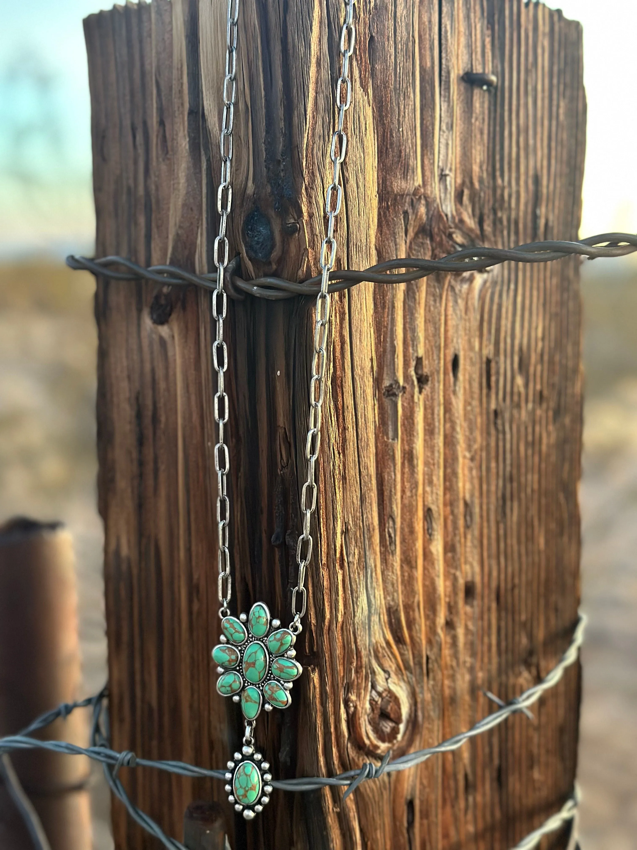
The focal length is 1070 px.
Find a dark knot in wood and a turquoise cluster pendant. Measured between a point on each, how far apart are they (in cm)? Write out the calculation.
Dark knot in wood: pixel (258, 235), depth ~ 42.1 cm
Turquoise cluster pendant: pixel (255, 690), depth ~ 42.7 cm
Offset across the image ~ 18.1 cm
Depth offset = 42.7 - 42.1 = 0.6 cm
Distance = sqrt(offset across the image**2 + depth offset**2) = sqrt(18.1**2 + 0.6**2) = 18.1 cm
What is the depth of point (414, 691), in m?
0.45
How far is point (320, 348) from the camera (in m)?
0.41
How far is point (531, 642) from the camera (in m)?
0.50
